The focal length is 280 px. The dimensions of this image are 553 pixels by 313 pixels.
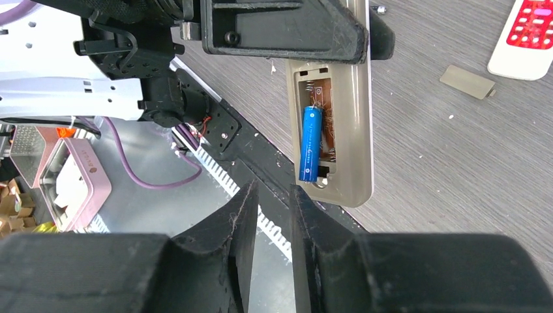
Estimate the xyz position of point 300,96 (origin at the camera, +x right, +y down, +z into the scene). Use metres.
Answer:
(0.013, -0.035, 0.161)

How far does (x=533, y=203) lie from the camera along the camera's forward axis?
0.323 metres

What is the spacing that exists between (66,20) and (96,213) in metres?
0.632

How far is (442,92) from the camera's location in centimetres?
36.3

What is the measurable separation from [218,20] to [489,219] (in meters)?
0.380

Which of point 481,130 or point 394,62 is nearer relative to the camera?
point 481,130

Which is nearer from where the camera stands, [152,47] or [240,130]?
[152,47]

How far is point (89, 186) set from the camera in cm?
66.1

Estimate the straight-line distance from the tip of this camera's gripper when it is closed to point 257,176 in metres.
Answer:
0.349

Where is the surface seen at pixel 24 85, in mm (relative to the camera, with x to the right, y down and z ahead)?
(-295, -84, 325)

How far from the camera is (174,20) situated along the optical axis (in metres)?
0.226

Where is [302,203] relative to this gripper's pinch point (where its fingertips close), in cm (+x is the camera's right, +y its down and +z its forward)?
(1.3, 0.1, -4.0)

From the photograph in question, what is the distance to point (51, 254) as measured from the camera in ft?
0.106

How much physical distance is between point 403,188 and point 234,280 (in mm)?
362

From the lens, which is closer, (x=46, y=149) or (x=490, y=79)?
(x=490, y=79)

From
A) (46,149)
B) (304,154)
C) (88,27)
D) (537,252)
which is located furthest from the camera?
(46,149)

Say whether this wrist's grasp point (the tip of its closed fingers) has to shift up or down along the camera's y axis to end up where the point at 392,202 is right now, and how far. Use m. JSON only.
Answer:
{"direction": "down", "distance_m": 0.046}

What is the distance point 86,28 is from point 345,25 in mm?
240

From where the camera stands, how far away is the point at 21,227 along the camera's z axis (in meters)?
2.489

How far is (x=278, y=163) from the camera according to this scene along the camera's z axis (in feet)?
1.569

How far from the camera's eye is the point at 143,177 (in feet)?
2.110

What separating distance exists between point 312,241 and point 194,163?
0.515m

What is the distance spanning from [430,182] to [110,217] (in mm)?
719

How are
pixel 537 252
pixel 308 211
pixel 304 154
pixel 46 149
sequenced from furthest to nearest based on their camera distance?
pixel 46 149 > pixel 537 252 > pixel 304 154 > pixel 308 211

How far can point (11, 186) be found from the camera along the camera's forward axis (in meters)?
2.690

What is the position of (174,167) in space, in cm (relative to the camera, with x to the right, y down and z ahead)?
(-21.9, 2.1, 59.5)

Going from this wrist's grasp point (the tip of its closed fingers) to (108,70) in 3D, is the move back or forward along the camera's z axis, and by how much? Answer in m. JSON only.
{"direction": "forward", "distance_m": 0.122}
